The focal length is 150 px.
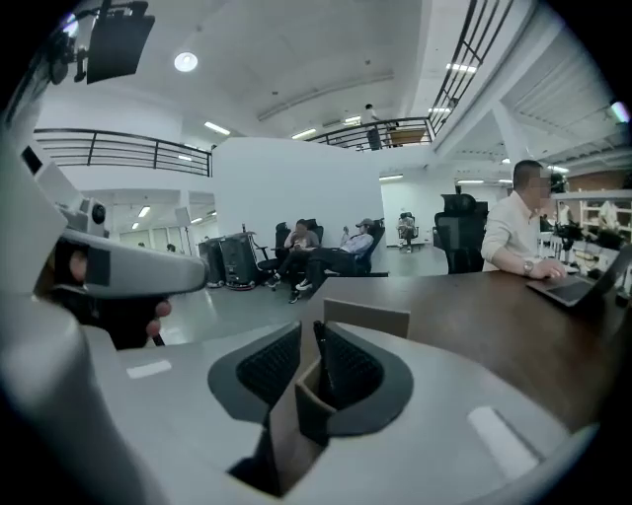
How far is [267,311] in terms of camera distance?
73.02 inches

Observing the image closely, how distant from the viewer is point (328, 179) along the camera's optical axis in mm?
2312

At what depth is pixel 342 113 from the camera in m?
4.707

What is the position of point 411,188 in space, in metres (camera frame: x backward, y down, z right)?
(-3.814, -1.832, 2.845)

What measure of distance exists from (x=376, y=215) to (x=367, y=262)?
2.677 ft

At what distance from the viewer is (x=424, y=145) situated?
2.745 m

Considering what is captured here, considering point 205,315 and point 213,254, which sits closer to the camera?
point 205,315

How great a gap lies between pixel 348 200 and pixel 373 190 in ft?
1.407

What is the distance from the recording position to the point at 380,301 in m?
0.433

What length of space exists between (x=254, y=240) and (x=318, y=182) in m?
1.719

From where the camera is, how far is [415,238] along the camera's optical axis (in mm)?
3730

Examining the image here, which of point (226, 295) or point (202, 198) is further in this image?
point (202, 198)

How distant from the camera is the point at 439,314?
0.300m

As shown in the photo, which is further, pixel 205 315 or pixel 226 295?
pixel 226 295

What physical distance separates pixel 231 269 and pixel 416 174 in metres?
5.413

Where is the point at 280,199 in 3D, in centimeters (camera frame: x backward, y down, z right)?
(-263.9, -93.7, -63.7)

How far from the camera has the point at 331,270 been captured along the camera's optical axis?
185.1 centimetres

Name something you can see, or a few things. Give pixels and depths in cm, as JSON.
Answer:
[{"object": "holder", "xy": [367, 319], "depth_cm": 13.1}]
